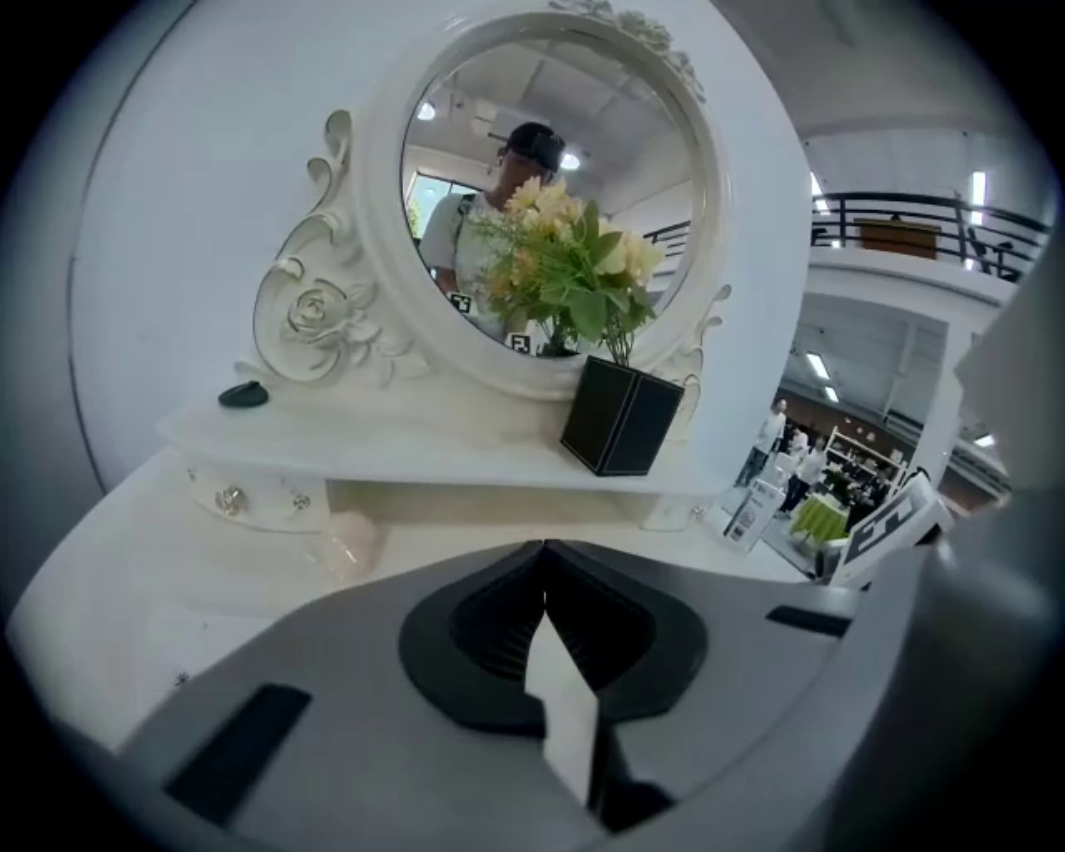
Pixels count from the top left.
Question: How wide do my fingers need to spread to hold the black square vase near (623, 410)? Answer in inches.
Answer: Maybe 4.4 in.

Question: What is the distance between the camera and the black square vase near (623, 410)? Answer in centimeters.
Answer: Maybe 24.1 cm.

